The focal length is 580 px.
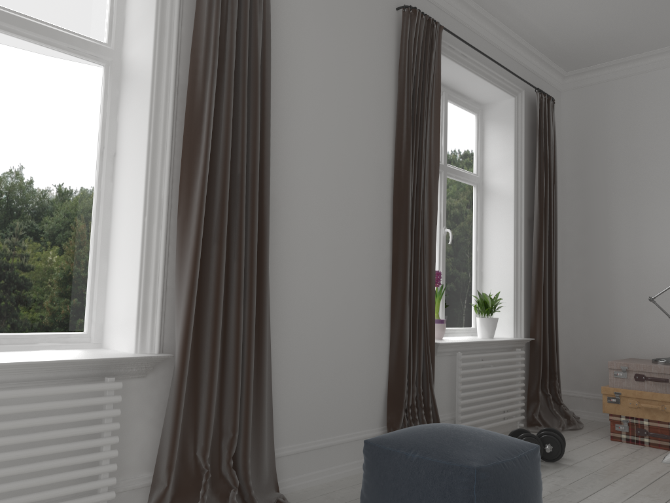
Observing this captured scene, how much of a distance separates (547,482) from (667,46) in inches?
142

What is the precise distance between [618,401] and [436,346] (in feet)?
4.91

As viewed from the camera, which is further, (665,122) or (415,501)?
(665,122)

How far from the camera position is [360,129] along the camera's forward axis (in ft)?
10.7

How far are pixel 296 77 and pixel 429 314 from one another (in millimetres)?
1589

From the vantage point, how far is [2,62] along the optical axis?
2.27 meters

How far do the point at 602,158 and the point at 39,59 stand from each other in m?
4.39

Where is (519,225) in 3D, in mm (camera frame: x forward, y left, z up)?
(4633, -1476, 206)

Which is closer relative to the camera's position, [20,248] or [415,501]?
[415,501]

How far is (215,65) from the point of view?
239cm

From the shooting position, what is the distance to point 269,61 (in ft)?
8.63

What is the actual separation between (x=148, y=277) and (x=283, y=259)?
699mm

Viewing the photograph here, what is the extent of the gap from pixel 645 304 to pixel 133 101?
13.6ft

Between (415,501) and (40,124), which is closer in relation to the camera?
(415,501)

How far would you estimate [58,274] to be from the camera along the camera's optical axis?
2.39 metres

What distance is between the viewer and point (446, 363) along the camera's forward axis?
3785 mm

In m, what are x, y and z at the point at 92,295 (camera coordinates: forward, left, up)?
(2.47, 1.03, -0.19)

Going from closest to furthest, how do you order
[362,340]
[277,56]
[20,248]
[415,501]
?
[415,501] < [20,248] < [277,56] < [362,340]

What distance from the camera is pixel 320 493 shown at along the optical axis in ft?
9.03

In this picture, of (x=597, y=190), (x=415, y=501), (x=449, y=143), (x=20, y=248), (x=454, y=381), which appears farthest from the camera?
(x=597, y=190)

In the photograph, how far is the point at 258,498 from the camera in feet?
8.01

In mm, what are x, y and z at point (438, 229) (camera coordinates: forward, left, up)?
(4392, -785, 166)

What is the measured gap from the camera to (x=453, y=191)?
4592 mm
